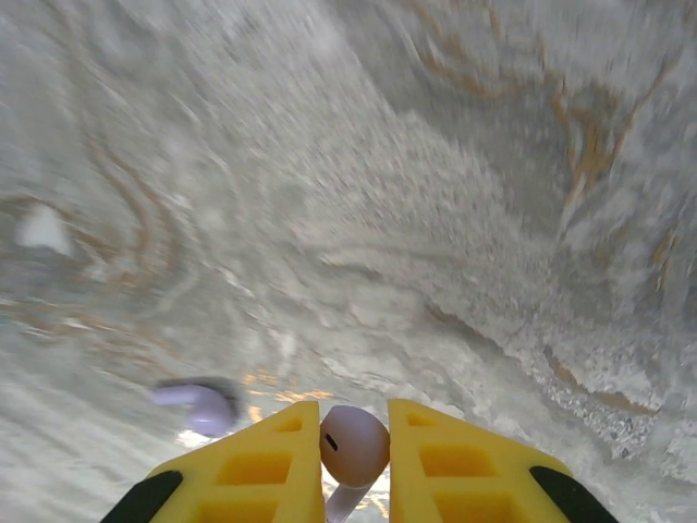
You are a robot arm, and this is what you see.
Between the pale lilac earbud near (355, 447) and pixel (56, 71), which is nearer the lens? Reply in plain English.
In the depth comparison of pixel (56, 71) and the pale lilac earbud near (355, 447), the closer one is the pale lilac earbud near (355, 447).
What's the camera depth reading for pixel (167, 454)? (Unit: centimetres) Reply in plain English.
The depth of pixel (167, 454) is 15.9 centimeters.
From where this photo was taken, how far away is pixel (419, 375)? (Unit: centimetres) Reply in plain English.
In this image, the depth of pixel (419, 375) is roughly 14.6 centimeters.
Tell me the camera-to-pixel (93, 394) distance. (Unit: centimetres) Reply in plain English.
The camera is separated from pixel (93, 394) by 16.3 centimeters.
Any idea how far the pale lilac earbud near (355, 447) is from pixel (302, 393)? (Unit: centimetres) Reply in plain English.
Measured point to point, the pale lilac earbud near (355, 447) and pixel (302, 393) are 7.2 centimeters apart.
